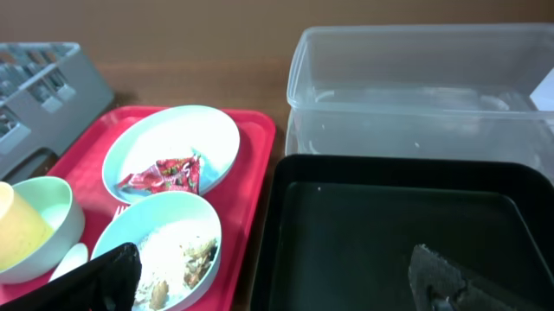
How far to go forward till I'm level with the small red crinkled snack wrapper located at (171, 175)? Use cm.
21.5
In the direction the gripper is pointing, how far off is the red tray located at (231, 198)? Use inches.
8.4
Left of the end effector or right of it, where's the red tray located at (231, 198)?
left
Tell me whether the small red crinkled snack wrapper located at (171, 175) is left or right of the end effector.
left
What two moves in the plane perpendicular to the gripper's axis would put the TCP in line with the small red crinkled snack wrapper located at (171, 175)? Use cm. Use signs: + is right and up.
[-12.1, -8.7]
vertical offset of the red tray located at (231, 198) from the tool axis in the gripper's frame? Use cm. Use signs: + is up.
-11.7
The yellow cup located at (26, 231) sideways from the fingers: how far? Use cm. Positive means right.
-23.5
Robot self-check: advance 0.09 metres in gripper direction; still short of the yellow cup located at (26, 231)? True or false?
True.
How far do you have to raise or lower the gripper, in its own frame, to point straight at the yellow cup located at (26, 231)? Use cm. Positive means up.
-10.4
